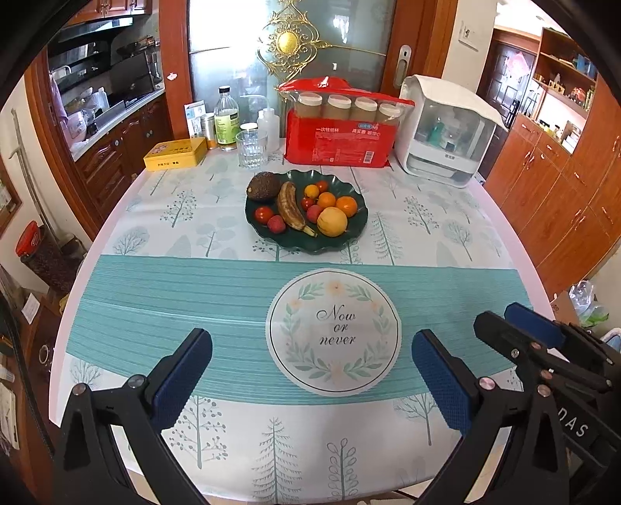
> Say the depth of the spot at pixel 189,446.
8.4 inches
> Between the spot at pixel 278,71 and the spot at pixel 307,439, which is at greater depth?
The spot at pixel 278,71
> what is distance of the spot at pixel 118,331 to the camera
11.5 inches
> In terms of distance to the camera, which is greater: the spot at pixel 190,315 or the spot at pixel 288,141?
The spot at pixel 288,141
> Report the depth value at the spot at pixel 508,280.
16.5 inches
> What is the Euclidean distance between the spot at pixel 189,446 and the spot at pixel 118,331?
8.7 inches
